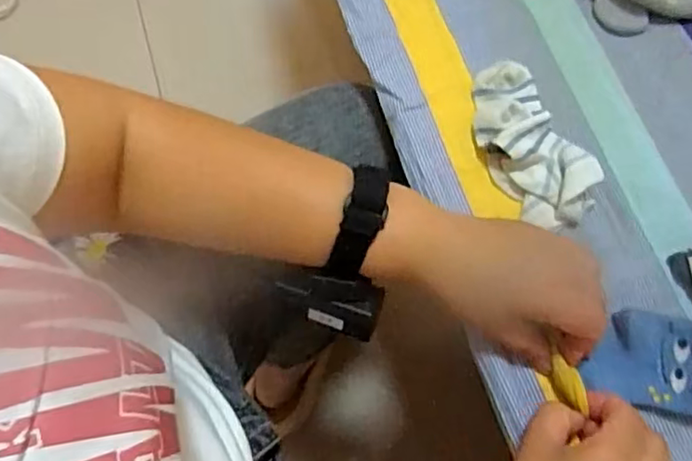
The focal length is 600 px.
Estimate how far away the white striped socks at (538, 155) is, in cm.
45.0
